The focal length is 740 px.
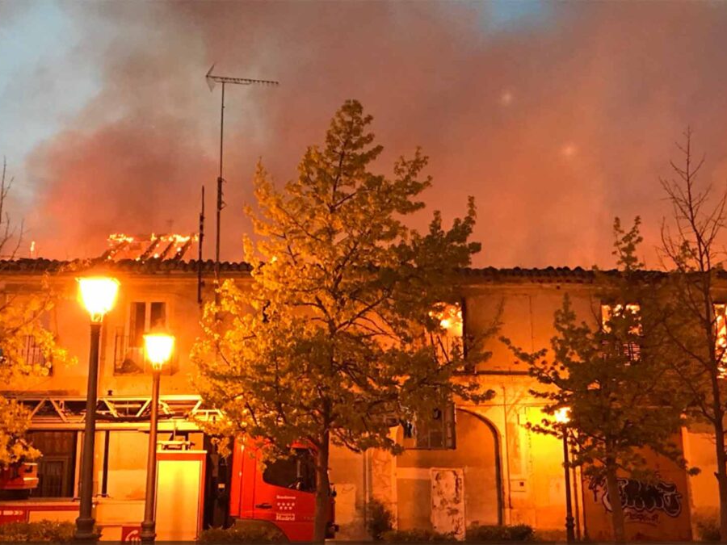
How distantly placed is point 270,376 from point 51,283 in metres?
10.2

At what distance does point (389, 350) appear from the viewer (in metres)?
13.6

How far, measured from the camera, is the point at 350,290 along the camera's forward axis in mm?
13245

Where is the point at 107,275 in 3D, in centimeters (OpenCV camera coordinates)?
(-370, 5, 1048)

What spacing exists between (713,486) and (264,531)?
1265 centimetres

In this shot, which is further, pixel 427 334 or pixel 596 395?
pixel 427 334

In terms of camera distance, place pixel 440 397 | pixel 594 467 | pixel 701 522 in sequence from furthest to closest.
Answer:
pixel 701 522 → pixel 594 467 → pixel 440 397

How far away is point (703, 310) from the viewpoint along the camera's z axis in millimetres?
20345

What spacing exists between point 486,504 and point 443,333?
7526 mm

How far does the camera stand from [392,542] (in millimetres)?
17157

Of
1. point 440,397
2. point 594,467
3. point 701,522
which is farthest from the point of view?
point 701,522

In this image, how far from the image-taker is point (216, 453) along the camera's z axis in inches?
756

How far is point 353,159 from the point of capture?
45.0ft

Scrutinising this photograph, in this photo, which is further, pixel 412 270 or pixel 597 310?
pixel 597 310

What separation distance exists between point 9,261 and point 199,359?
31.2 feet

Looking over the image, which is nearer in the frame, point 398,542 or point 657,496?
point 398,542

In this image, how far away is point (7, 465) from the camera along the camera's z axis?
55.9ft

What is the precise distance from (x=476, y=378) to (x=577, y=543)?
4.94 m

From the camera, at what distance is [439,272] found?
44.0 feet

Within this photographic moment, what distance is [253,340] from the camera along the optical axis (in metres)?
13.6

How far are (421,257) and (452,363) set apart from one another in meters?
1.98

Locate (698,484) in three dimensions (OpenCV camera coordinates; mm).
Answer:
(9134, 5784, 20529)

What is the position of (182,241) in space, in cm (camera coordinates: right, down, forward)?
(-578, -101, 2329)
